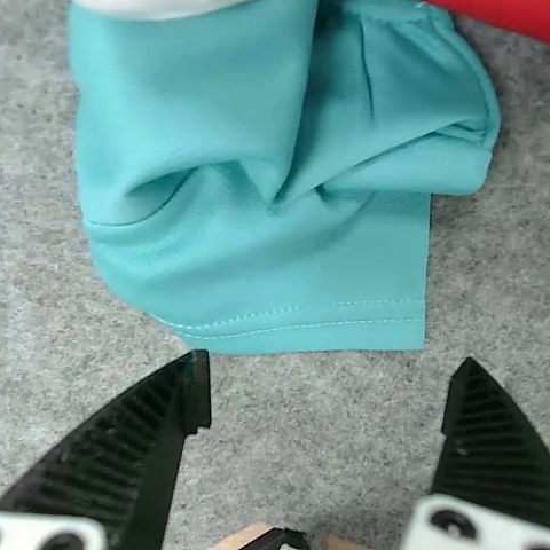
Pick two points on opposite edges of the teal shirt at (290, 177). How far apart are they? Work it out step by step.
True size ≈ 10.8 cm
Endpoints: (78, 177), (486, 177)
Size in the image = 486 - 78 = 408 px
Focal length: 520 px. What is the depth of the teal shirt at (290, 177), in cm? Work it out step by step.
Depth = focal length · true size / size in the image = 520 · 10.8 / 408 = 13.8 cm
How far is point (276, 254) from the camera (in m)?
0.156
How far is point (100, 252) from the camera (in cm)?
14.6
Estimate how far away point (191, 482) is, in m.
0.200
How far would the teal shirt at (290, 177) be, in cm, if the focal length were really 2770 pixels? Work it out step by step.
Depth = focal length · true size / size in the image = 2770 · 10.8 / 408 = 73.3 cm
